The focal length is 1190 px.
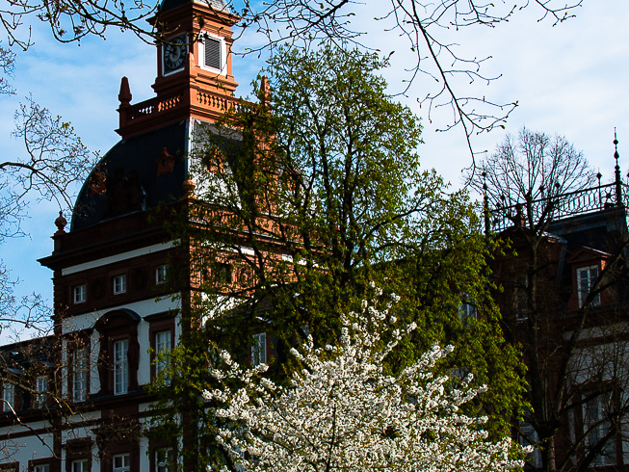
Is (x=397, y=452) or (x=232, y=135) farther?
(x=232, y=135)

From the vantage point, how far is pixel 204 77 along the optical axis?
4215 cm

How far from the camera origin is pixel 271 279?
2555 centimetres

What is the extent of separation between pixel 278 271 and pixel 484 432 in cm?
627

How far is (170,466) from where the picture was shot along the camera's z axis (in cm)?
2590

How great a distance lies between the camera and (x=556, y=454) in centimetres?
3230

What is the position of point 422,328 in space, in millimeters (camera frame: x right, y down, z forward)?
(2165, 1875, 24226)

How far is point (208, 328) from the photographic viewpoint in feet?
84.4

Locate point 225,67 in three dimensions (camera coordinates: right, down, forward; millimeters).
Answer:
(-3200, -6058, 43124)

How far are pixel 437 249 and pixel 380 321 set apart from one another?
293cm

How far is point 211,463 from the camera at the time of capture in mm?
23719

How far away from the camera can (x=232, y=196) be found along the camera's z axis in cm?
2599

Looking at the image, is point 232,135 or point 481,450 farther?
point 232,135

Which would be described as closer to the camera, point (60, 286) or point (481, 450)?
point (481, 450)

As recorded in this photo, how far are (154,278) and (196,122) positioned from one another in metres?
5.71

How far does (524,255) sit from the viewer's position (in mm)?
33263

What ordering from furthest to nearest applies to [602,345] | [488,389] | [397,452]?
[602,345] > [488,389] > [397,452]

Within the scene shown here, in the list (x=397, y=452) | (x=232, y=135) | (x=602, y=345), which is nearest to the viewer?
(x=397, y=452)

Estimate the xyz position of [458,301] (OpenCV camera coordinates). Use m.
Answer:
(3.01, 1.39, 25.40)

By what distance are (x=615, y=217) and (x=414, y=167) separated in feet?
33.7

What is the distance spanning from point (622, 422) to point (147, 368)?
16.1m

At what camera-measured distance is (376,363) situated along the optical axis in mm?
22692

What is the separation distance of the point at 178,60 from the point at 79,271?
27.4ft
